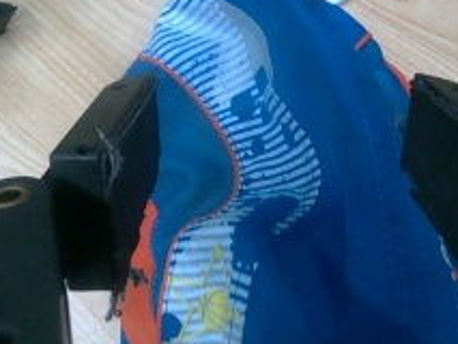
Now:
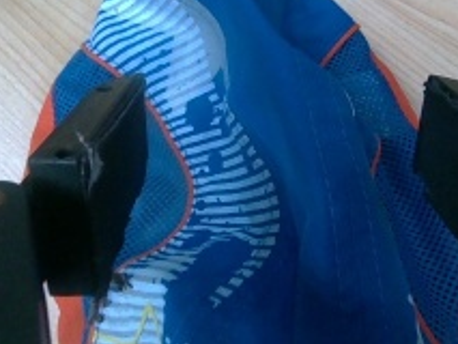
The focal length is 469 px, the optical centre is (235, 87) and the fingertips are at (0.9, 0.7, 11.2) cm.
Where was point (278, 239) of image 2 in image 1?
[319, 200]
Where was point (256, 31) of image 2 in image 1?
[295, 33]
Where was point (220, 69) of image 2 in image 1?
[261, 68]
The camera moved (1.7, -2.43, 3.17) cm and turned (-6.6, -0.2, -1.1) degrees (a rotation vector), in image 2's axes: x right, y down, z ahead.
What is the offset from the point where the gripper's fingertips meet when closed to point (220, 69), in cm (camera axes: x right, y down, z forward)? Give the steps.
Match in image 1: (261, 68)
Lens distortion: small
With the camera's turn undone = (261, 68) rotated by (6.6, 0.2, 1.1) degrees = (264, 14)
Parallax in y = 14 − 69 = -55 px
Pixels from centre = 14 − 87 = -73 px
Depth = (focal length × move down − pixels from centre × move ahead) ÷ parallax = (469 × (-2.43) − (-73) × 3.17) ÷ (-55) = (-1139.67 − (-231.41)) ÷ (-55) = -908.26 ÷ (-55) = 16.5 cm
Right of the camera = (x − centre x) × depth ÷ focal length = (220 − 235) × 16.5 ÷ 469 = -0.5 cm
Down from the camera = (y − centre y) × depth ÷ focal length = (69 − 87) × 16.5 ÷ 469 = -0.6 cm
Offset = (right, down, depth) − fingertips = (-0.5, -0.6, 16.5) − (0.9, 0.7, 11.2) = (-1.4, -1.3, 5.3) cm
Between the fingers? no
